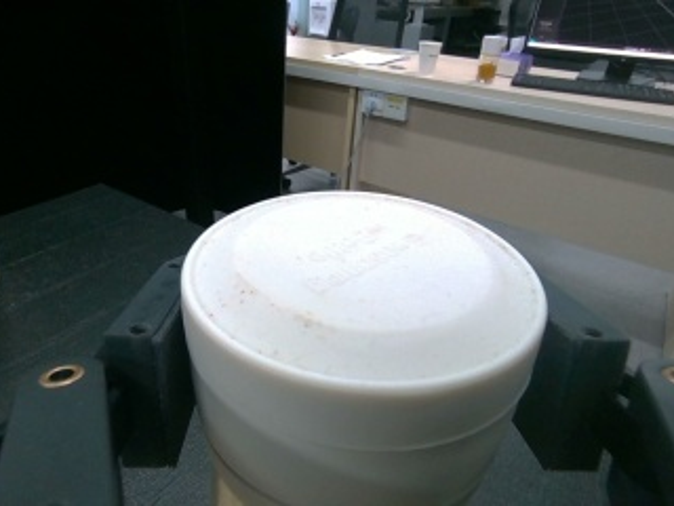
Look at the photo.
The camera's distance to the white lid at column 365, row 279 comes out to 7.5 cm.
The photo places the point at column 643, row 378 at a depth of 6.9 cm.
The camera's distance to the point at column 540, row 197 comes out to 162.9 cm.
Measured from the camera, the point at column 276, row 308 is 6.7 cm away.
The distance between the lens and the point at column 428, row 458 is 6.4 cm.
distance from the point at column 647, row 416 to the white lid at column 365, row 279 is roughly 4.2 cm
